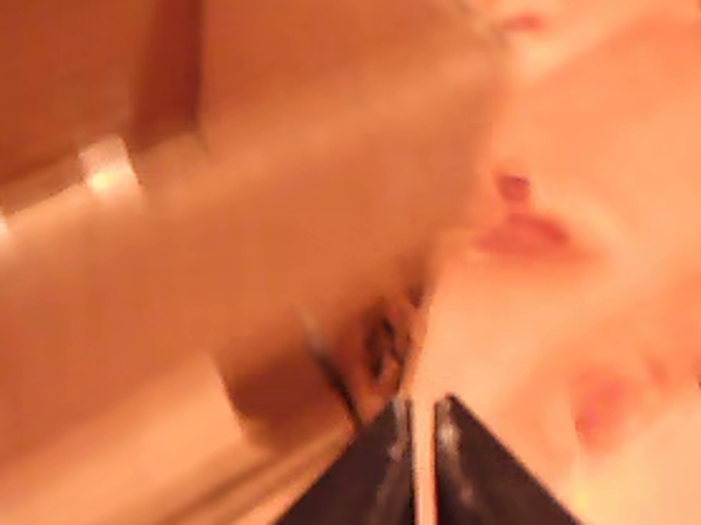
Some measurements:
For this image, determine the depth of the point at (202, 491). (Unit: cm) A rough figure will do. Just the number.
33
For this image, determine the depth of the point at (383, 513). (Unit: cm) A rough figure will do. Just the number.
10
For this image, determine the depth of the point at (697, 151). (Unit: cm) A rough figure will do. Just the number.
47
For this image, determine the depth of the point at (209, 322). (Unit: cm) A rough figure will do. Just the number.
23
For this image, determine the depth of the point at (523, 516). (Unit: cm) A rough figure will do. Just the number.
10
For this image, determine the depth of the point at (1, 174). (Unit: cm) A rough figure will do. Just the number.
32
